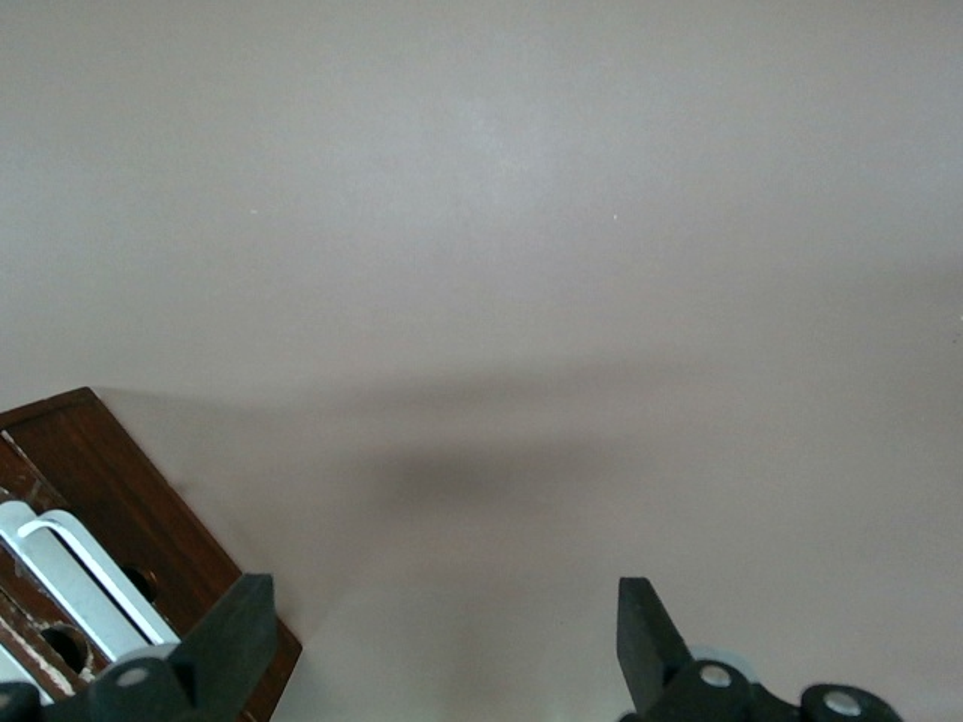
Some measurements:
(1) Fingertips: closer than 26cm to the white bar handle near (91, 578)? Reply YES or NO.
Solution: NO
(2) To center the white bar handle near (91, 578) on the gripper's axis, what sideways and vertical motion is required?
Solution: left 28.5cm; down 14.9cm
